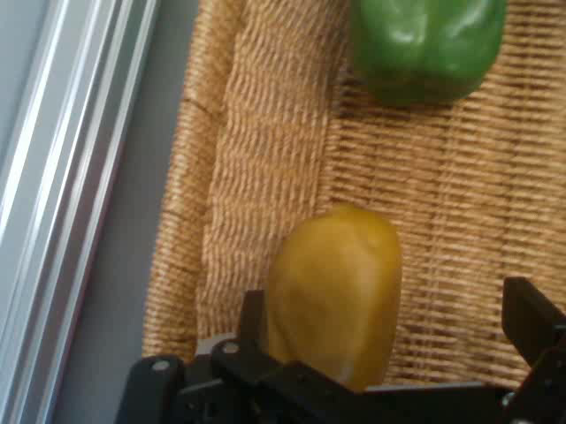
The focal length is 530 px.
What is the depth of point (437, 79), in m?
0.22
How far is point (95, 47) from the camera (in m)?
0.44
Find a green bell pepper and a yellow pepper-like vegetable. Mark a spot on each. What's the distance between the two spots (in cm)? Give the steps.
Green bell pepper: pixel (424, 44), depth ~ 20.7 cm
Yellow pepper-like vegetable: pixel (337, 291), depth ~ 20.5 cm
Gap in the image plane ~ 10.1 cm
Depth gap = 20.7 - 20.5 = 0.2 cm
Distance = sqrt(gap in the image plane**2 + depth gap**2) = sqrt(10.1**2 + 0.2**2) = 10.1 cm
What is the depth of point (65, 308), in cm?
42.4
